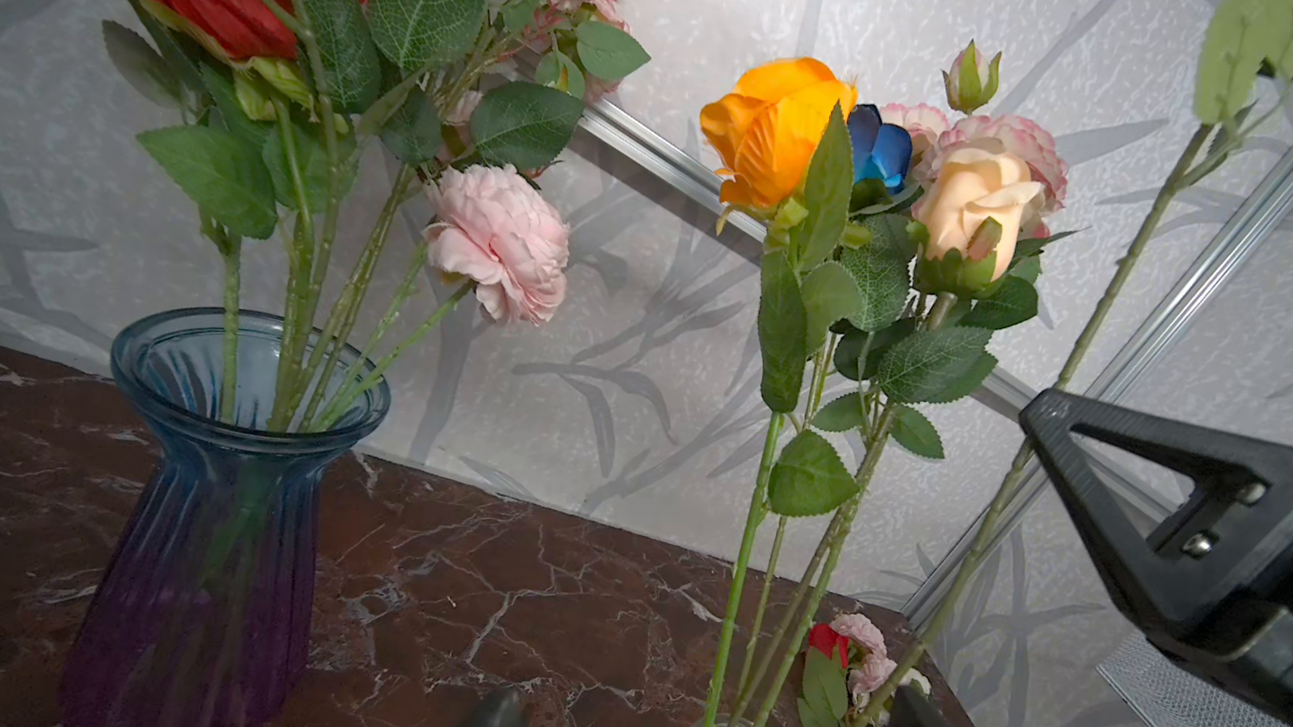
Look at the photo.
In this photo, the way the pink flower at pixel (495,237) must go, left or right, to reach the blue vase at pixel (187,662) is left.
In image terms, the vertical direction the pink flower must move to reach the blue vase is down.
